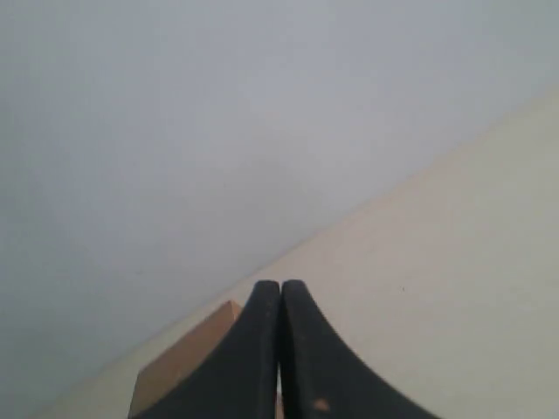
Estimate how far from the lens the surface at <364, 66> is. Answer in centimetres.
62 centimetres

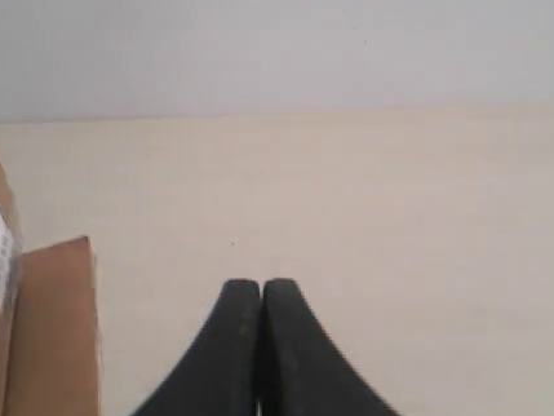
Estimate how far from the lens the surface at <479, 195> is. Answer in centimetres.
54 centimetres

